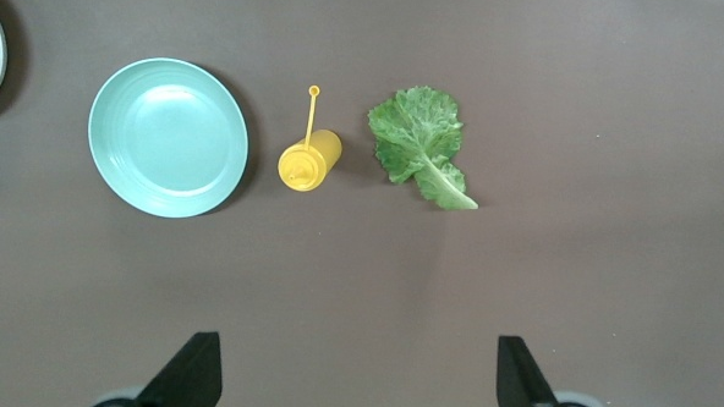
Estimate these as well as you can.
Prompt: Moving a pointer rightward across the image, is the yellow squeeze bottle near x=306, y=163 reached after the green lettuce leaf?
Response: no

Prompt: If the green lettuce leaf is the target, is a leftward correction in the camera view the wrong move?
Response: yes

